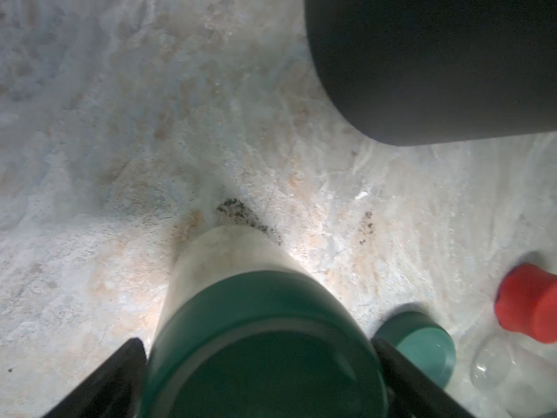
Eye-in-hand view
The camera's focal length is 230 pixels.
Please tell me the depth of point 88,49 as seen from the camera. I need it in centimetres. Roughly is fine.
13 centimetres.
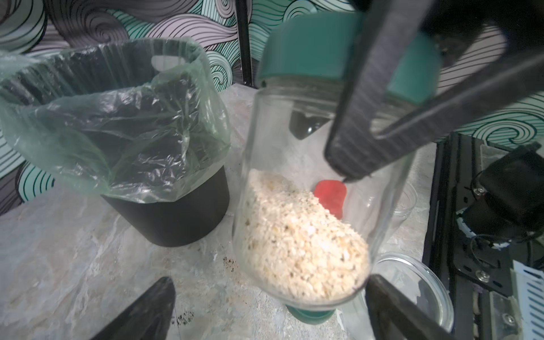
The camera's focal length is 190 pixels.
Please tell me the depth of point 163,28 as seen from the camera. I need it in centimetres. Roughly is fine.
52 centimetres.
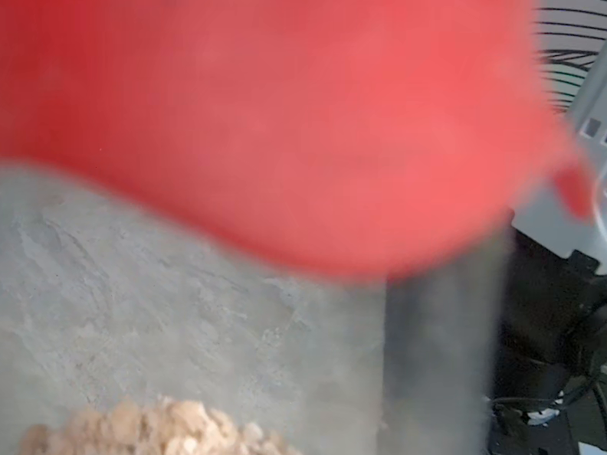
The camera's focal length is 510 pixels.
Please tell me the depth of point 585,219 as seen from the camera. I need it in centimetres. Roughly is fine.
35 centimetres.
